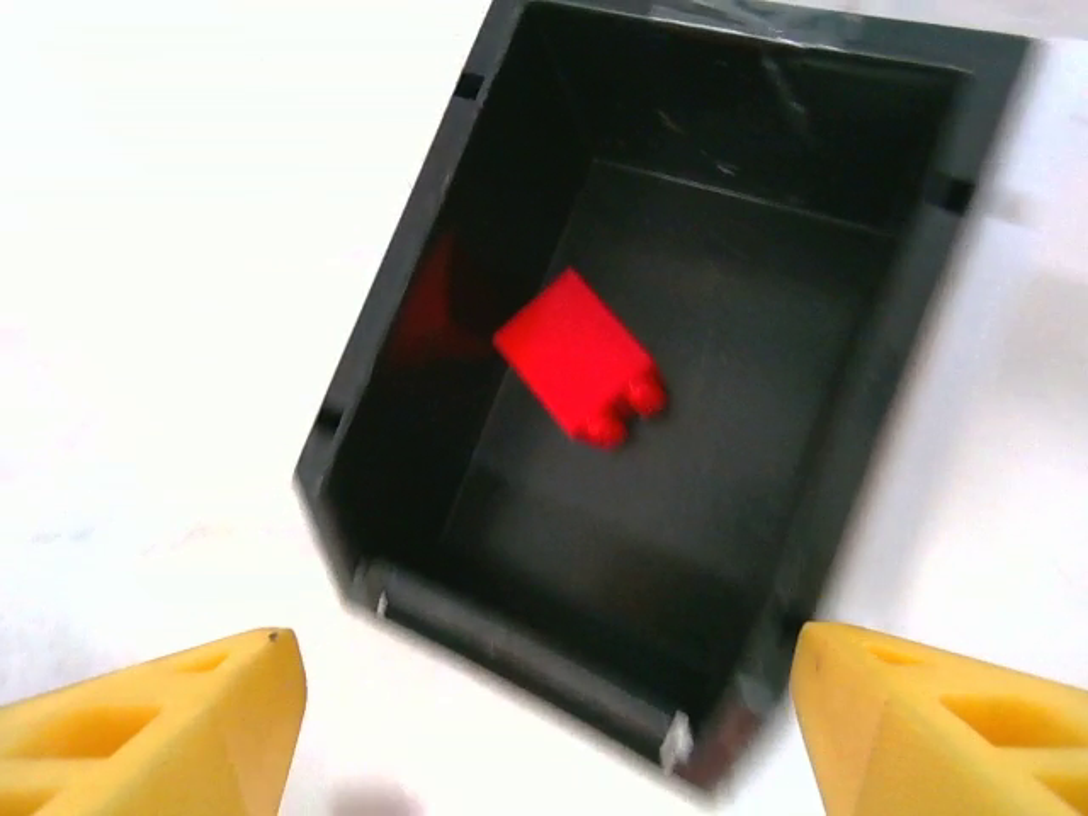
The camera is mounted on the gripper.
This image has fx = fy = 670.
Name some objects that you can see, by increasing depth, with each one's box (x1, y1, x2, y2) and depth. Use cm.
red toy block: [495, 269, 666, 447]; 19.6 cm
black plastic bin: [298, 0, 1027, 787]; 21.4 cm

